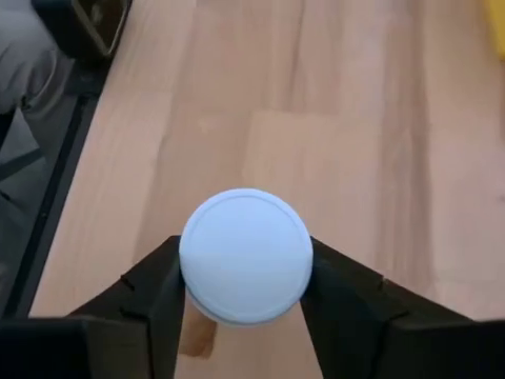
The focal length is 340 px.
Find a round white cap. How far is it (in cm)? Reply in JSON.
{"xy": [244, 248], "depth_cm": 9.7}
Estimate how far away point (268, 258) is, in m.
0.10
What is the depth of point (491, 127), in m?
0.18
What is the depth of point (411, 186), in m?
0.17
